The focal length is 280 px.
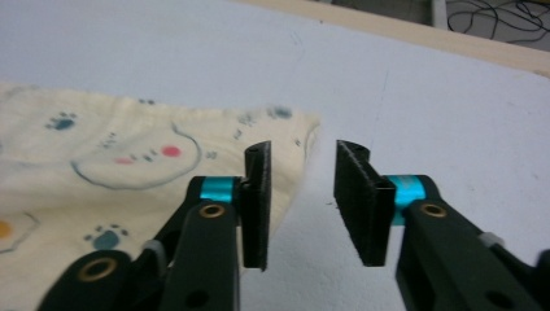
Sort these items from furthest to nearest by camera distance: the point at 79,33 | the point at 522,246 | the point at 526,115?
the point at 79,33 → the point at 526,115 → the point at 522,246

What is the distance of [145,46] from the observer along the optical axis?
9.43 inches

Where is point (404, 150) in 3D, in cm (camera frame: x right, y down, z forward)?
(8.3, -0.3, 18.1)

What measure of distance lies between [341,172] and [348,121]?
0.10 meters

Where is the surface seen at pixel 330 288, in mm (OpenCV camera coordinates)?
(26, 63, 133)

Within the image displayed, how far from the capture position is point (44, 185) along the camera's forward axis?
0.498 ft

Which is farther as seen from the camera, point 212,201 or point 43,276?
point 43,276

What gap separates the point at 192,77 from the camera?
0.713 feet

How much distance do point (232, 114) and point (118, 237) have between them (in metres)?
0.10

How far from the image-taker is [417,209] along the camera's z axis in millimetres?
69

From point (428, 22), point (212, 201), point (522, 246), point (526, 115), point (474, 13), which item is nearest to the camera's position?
point (212, 201)

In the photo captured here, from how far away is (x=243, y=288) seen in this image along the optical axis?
0.432 ft

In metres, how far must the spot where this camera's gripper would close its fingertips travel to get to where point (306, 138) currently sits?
0.07

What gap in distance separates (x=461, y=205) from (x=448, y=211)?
0.11 m

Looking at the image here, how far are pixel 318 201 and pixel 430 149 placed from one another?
85 mm

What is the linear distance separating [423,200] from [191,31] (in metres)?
0.25

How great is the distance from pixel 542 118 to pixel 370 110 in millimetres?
125

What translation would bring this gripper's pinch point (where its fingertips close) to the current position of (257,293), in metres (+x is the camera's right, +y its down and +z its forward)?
(-0.017, 0.058, 0.018)

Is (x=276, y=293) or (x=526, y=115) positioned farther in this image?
(x=526, y=115)

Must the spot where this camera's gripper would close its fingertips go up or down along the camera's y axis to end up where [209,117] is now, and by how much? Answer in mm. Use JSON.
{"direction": "up", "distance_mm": 32}

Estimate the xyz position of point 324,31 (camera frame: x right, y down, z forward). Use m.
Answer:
(0.046, -0.114, 0.259)

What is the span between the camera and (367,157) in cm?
9.2

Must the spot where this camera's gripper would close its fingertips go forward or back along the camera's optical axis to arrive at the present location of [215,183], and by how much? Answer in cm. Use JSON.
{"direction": "back", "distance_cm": 3.5}

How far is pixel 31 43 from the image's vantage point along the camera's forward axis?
23.8 cm

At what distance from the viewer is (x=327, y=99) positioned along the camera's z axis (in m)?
0.21

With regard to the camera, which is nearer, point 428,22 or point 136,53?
point 136,53

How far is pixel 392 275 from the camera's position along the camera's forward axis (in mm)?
137
